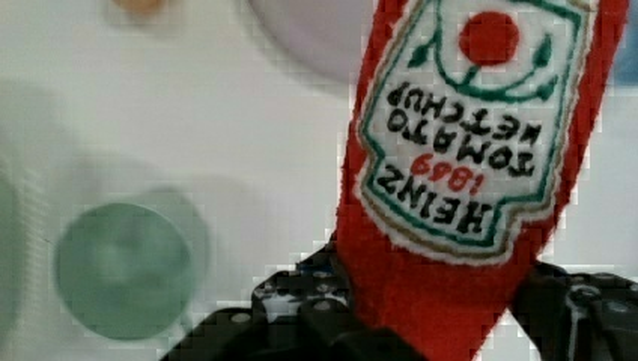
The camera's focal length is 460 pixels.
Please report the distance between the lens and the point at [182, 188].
roughly 44.4 centimetres
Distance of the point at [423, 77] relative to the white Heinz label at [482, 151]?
roughly 2.5 centimetres
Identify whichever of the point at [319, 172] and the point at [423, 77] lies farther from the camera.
the point at [319, 172]
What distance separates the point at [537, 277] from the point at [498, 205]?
roughly 2.7 centimetres
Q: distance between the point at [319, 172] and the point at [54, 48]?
roughly 28.6 centimetres
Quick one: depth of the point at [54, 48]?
roughly 45.4 centimetres
